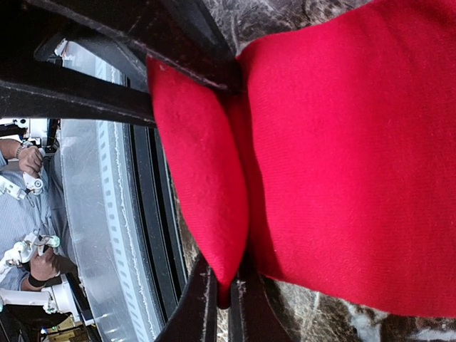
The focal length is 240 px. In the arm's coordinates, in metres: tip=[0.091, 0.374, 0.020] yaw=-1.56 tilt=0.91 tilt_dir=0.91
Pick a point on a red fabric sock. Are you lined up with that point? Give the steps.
Red fabric sock: pixel (336, 145)
Where the gripper would land if it went straight down: (231, 255)
Gap right in the image ~ 0.033 m
Gap up in the image ~ 0.039 m
Image right, in the arm's axes = (cos(yaw), sin(yaw)) = (cos(-1.56), sin(-1.56)) = (0.011, -1.000)
Image up, in the arm's axes = (-sin(yaw), cos(yaw)) = (1.000, 0.011)
Move = gap right * image right + gap up * image up = 0.033 * (0.011, -1.000) + 0.039 * (1.000, 0.011) = (0.039, -0.033) m
Target = tip + move = (0.091, 0.374) + (0.039, -0.033) = (0.130, 0.341) m
Distance to move = sqrt(0.039**2 + (-0.033)**2) = 0.051 m
Lined up (within 0.02 m)? 0.051 >= 0.02, so no
